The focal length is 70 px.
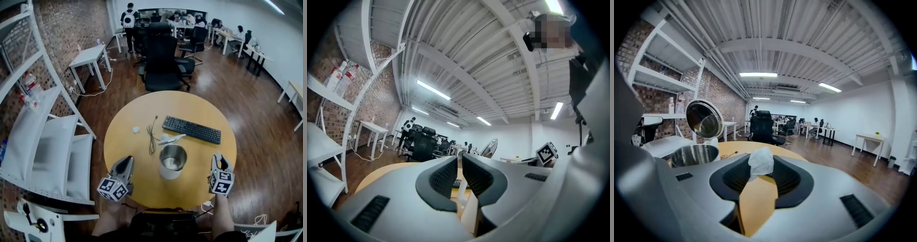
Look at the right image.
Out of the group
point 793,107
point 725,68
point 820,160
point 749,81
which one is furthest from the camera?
point 793,107

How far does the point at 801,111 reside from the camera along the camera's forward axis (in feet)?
15.902

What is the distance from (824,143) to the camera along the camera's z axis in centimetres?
269.1

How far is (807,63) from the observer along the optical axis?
5.661 feet

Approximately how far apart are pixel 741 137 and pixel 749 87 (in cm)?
303.1

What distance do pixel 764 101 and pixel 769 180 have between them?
488.9cm

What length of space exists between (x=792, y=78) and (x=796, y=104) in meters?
2.468

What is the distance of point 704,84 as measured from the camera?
148.5cm

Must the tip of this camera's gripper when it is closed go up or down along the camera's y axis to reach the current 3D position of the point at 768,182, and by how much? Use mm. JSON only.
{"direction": "down", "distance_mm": 250}

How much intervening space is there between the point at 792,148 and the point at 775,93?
357.9 centimetres

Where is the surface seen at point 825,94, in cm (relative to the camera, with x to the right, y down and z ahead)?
(359.0, -151.6, 332.9)

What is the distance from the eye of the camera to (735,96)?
12.321ft

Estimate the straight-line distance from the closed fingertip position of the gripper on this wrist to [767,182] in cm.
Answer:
30.8

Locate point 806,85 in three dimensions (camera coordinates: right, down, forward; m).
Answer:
(1.881, -1.573, 2.742)

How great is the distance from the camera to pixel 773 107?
4879 mm

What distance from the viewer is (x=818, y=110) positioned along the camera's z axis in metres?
4.002

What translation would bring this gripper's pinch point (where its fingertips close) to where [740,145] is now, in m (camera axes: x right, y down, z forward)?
(-0.237, 0.209, 0.592)

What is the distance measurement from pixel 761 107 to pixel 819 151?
13.538ft

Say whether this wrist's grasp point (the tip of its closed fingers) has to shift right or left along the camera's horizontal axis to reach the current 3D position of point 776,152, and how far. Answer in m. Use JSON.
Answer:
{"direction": "right", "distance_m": 0.122}

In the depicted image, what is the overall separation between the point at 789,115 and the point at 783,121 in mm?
942

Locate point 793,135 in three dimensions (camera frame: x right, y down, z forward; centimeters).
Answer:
(163.8, 87.5, 385.2)

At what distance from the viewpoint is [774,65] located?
7.130 ft

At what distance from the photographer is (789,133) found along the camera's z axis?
2606mm

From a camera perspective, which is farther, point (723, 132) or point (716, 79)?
point (723, 132)

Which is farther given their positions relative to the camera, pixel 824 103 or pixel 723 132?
pixel 824 103

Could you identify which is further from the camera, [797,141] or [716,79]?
[797,141]

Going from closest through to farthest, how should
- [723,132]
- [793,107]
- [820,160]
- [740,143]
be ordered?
[740,143] < [820,160] < [723,132] < [793,107]
